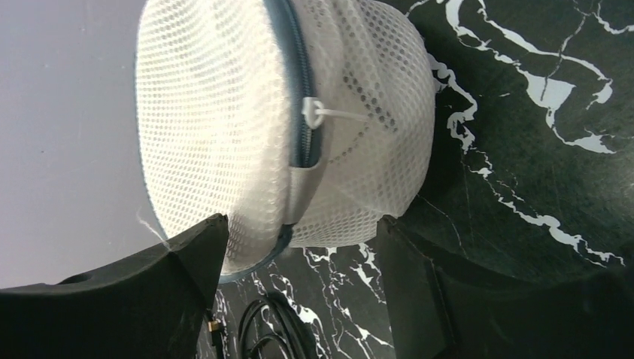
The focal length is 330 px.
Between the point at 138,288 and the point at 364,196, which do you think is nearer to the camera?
the point at 138,288

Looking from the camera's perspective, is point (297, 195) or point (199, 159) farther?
point (199, 159)

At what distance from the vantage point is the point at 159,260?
0.09 meters

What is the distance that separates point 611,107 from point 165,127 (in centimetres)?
22.4

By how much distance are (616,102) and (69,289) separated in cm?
18.9

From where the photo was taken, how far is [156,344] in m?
0.08

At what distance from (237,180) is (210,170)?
39 mm

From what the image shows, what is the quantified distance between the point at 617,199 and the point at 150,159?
0.790 feet

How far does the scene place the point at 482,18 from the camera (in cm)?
17.3

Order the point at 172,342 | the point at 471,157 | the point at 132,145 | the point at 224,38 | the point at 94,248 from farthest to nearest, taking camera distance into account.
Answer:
the point at 94,248 → the point at 132,145 → the point at 471,157 → the point at 224,38 → the point at 172,342

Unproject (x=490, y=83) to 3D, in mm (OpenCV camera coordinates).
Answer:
(91, -50, 170)

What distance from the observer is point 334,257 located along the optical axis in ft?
0.87

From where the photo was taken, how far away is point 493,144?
6.61 inches

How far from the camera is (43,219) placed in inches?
13.26

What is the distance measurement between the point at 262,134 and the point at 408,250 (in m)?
0.06

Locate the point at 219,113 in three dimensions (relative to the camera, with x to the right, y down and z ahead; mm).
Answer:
(-50, -34, 168)

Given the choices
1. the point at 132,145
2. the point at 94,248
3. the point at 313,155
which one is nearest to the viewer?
the point at 313,155

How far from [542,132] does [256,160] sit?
13.2 centimetres

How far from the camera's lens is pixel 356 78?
0.439 feet

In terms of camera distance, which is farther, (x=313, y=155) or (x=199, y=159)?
(x=199, y=159)

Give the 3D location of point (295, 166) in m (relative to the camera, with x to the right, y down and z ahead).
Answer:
(-0.008, -0.004, 0.115)

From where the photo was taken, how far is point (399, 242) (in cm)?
11.1

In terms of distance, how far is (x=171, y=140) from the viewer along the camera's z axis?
0.20 metres
